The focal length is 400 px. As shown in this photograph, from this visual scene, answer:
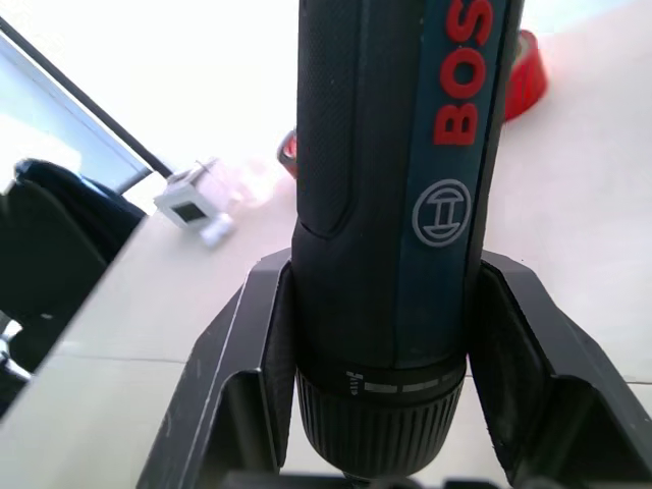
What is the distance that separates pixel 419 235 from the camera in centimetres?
6.3

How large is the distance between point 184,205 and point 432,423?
2.081ft

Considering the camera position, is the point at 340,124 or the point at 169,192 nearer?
the point at 340,124

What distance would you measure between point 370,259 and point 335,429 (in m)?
0.040

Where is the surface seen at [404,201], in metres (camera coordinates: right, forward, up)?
(0.012, 0.061, 0.006)

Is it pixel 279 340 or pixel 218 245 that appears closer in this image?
pixel 279 340

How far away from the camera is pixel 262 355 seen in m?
0.060

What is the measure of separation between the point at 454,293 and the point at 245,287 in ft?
0.124

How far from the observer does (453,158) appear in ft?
0.197

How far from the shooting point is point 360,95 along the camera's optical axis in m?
0.058

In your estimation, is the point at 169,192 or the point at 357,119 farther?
the point at 169,192

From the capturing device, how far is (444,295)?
0.228ft

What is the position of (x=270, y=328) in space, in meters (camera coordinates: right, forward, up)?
(-0.009, 0.065, -0.014)

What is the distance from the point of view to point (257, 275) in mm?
76

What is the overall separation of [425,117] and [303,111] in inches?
0.80

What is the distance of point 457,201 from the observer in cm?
6.3

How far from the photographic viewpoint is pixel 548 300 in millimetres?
68

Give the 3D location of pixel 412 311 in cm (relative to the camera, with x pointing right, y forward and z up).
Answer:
(1.5, 6.9, -1.2)

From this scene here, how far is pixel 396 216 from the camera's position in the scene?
6.2cm

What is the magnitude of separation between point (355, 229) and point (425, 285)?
0.016 meters

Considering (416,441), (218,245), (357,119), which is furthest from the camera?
(218,245)

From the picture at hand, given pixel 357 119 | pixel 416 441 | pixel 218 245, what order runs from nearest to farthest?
pixel 357 119 → pixel 416 441 → pixel 218 245
